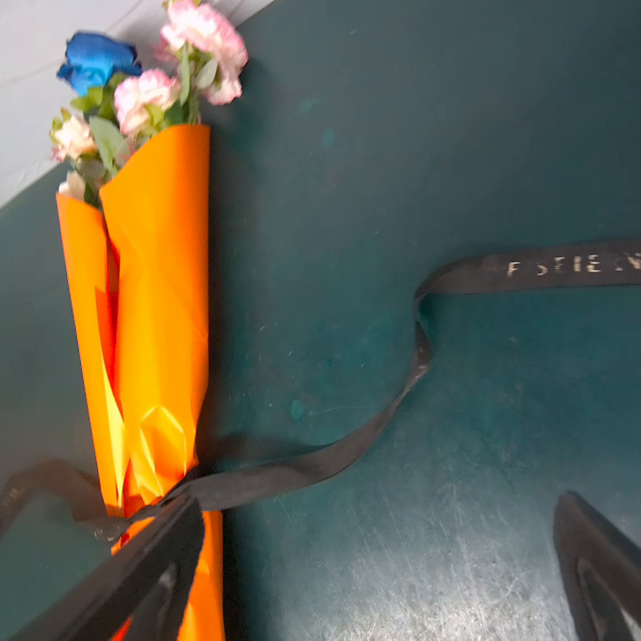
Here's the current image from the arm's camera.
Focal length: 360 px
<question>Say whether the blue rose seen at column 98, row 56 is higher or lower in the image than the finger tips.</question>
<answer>higher</answer>
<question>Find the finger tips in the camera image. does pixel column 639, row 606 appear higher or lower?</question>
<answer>lower</answer>
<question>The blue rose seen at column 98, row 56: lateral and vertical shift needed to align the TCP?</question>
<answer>24.9 cm left and 13.7 cm up</answer>
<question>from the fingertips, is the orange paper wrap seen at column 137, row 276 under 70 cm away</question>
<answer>yep</answer>
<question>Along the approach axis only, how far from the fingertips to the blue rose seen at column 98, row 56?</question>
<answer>34.4 cm</answer>
